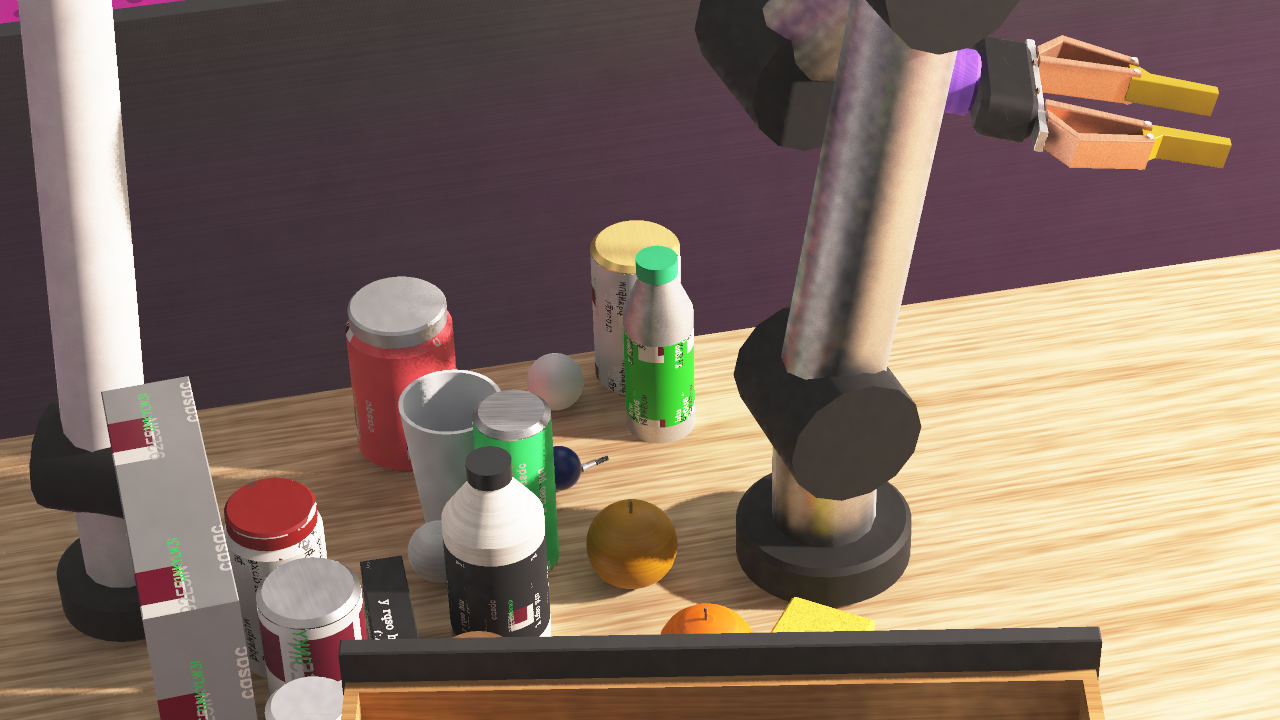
When the bottle located at <659, 350> and the can located at <308, 618> are compared by distance to the camera, the closer is the can.
The range from the camera to the ball located at <556, 380> is 6.7 ft.
The scene depth at pixel <377, 314> is 6.4 ft.
Along the camera's viewing axis, the jar located at <393, 357> is 6.4 ft out.
Pixel <731, 139> sits 7.6 ft from the camera.
The range from the camera to pixel <959, 536> is 6.4 ft.
The range from the camera to pixel <229, 215> is 7.4 ft.
